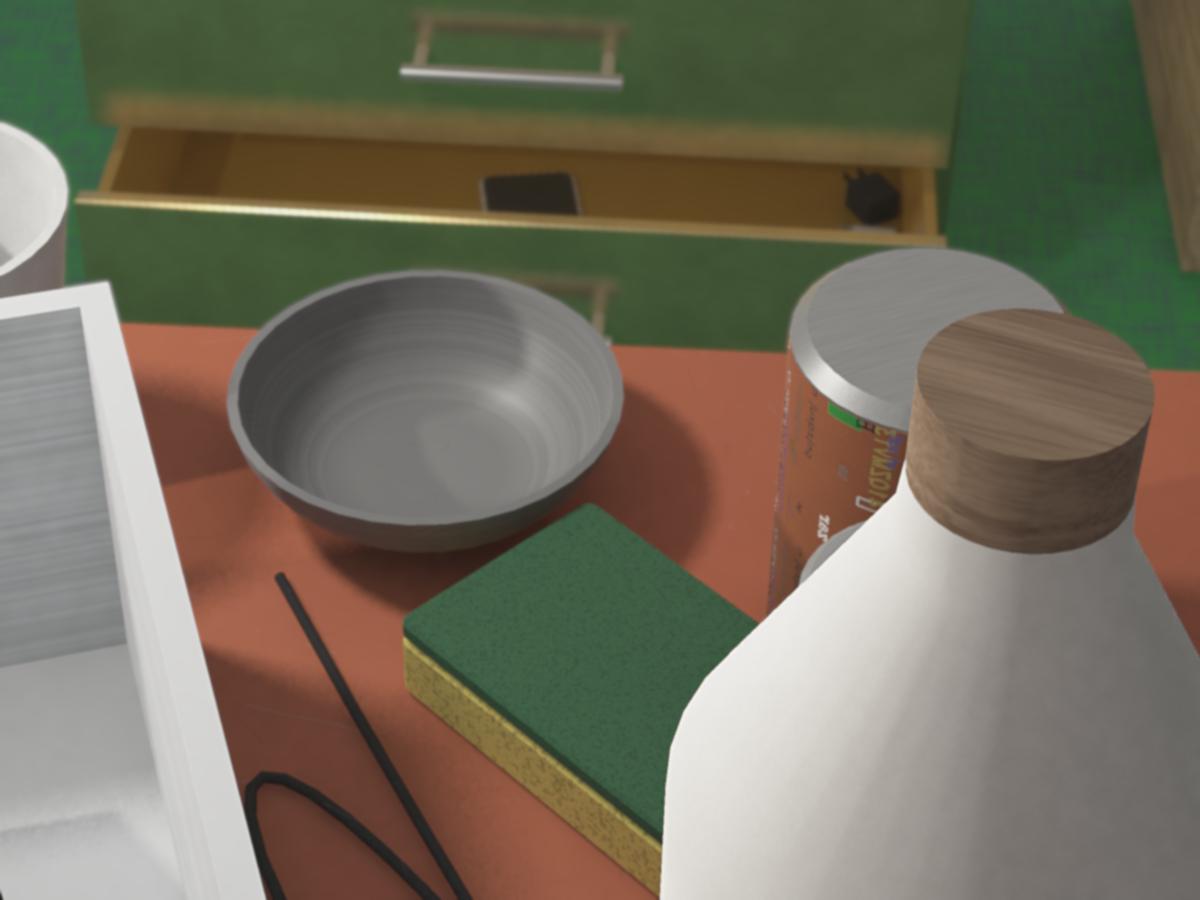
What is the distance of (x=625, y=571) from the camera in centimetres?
72.0

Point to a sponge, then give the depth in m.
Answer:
(577, 672), 0.692 m

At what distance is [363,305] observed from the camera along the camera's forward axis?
805 mm

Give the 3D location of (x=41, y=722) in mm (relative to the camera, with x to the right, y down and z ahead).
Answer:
(-148, 72, 706)

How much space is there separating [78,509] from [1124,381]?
0.409 m

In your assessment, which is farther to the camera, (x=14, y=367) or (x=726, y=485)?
(x=726, y=485)

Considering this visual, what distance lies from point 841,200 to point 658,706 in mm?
1380

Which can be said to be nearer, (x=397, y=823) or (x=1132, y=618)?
(x=1132, y=618)

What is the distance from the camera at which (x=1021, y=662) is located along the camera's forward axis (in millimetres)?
344

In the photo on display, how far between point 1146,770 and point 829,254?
4.631ft

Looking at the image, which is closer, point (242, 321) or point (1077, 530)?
point (1077, 530)

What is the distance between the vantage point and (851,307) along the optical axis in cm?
67.4

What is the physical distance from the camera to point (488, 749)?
0.700 meters

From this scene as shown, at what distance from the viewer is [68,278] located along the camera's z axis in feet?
6.460

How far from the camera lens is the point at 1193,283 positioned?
1.989m

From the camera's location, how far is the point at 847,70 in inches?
68.09

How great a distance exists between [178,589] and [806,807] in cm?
24.9

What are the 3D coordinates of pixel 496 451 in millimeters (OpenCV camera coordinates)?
(-31, 0, 791)
